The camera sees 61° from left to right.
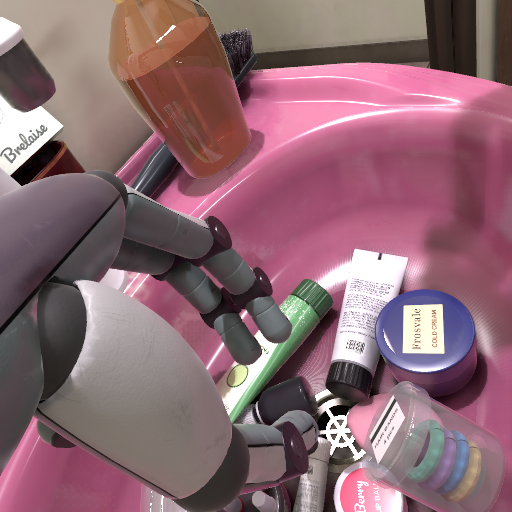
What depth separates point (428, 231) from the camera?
0.34 meters

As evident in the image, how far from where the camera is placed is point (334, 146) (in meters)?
0.33

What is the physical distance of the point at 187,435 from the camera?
9.1 cm

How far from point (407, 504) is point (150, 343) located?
0.23 m

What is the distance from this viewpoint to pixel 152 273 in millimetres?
180

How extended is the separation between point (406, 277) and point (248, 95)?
0.21 meters

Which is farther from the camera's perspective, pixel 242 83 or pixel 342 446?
pixel 242 83

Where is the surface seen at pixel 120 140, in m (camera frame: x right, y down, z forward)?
(-0.118, -0.100, 0.377)

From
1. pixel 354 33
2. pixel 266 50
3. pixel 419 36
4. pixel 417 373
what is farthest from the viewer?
pixel 266 50

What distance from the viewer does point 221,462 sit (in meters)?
0.10

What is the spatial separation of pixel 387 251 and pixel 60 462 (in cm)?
27.3

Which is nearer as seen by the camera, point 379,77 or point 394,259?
point 379,77

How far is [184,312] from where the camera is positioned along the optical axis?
1.063 ft

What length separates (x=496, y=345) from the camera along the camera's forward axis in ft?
0.91

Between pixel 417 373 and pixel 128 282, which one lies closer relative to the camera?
pixel 417 373

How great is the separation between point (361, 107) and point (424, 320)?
16.1cm

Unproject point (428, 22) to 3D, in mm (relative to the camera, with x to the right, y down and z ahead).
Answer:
(450, -609, 1131)

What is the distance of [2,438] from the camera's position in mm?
62

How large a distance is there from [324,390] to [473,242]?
0.15 m

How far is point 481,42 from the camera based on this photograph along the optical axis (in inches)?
45.37

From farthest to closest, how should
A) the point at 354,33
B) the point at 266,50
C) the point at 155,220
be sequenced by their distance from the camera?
the point at 266,50 → the point at 354,33 → the point at 155,220

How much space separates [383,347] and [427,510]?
0.297ft

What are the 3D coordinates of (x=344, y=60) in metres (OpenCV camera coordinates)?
(0.390, -0.863, 1.914)
